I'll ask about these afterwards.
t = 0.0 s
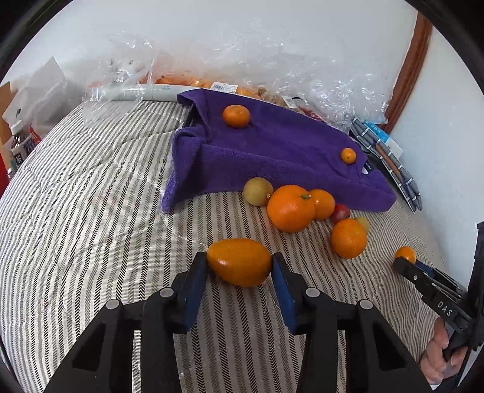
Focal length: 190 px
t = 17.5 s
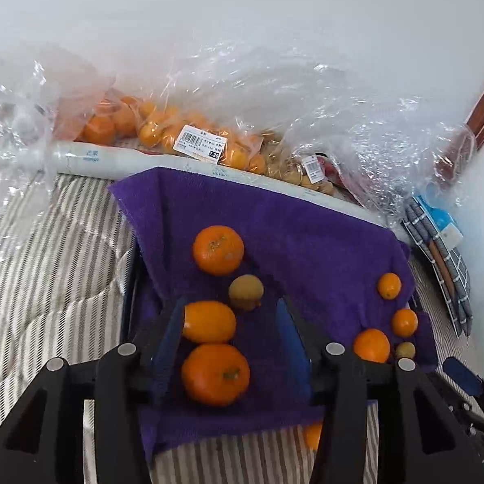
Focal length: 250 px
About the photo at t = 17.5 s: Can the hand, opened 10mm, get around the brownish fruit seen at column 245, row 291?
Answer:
Nope.
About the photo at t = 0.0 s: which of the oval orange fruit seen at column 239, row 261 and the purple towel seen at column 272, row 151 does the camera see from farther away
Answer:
The purple towel is further away.
